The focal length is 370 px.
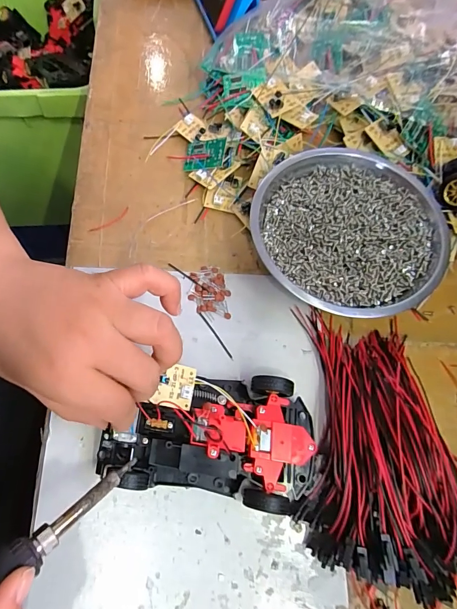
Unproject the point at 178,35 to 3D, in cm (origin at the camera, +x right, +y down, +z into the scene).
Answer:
(-6.2, -30.3, 41.0)

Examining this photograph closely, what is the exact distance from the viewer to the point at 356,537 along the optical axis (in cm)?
24.8

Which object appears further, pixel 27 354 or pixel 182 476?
pixel 182 476

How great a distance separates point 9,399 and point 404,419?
0.966ft

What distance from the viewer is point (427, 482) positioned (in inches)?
9.94

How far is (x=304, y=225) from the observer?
0.316m

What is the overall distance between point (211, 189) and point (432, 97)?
206 mm

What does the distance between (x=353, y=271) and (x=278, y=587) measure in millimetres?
227

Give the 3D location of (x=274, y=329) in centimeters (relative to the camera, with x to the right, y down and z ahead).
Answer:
(3.3, 2.1, 30.9)

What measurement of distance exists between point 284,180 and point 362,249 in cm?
8.5

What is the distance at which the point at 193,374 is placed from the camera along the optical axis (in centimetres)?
25.6

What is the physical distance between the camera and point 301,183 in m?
0.327

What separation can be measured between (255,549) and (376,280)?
0.688 ft

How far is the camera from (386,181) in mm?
333

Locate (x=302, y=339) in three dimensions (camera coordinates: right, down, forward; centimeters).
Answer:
(5.4, 2.9, 30.9)

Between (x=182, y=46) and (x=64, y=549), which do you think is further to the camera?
(x=182, y=46)

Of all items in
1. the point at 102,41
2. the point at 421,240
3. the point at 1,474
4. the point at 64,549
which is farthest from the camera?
the point at 102,41

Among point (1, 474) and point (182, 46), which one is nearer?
point (1, 474)

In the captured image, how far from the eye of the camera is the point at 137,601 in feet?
0.746

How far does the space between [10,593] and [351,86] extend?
0.440 metres

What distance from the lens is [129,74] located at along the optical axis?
383 millimetres

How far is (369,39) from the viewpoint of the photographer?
15.43 inches

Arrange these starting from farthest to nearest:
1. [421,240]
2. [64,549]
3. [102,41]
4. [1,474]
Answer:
[102,41] > [421,240] > [1,474] > [64,549]
